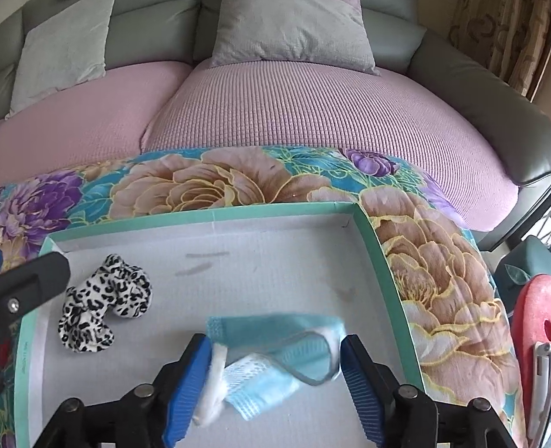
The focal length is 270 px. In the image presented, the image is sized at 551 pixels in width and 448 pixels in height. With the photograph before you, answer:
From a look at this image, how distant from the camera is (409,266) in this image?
0.215 meters

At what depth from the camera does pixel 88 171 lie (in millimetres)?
285

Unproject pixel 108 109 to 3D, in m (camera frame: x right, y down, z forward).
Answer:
(-0.318, -0.239, 0.416)

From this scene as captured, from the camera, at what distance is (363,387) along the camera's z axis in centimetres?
7.8

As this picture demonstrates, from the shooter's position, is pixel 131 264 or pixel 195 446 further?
pixel 131 264

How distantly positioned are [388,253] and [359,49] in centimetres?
59.3

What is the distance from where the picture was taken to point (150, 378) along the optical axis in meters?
0.146

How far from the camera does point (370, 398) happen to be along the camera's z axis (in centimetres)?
7.0

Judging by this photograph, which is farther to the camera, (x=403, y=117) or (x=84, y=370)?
(x=403, y=117)

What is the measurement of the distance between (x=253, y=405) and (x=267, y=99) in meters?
0.424

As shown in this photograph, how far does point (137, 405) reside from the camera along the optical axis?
0.057m

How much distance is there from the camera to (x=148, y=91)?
0.499 metres

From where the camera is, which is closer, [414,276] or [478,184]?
[414,276]

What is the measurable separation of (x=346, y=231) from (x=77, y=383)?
257 mm

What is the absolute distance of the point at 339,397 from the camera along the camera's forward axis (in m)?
0.146

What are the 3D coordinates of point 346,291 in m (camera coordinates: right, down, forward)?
(0.056, 0.051, 0.198)

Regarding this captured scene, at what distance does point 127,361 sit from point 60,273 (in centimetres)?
10.0

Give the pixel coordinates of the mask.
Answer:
[282,353]

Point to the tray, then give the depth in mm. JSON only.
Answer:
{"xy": [199, 216], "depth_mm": 208}
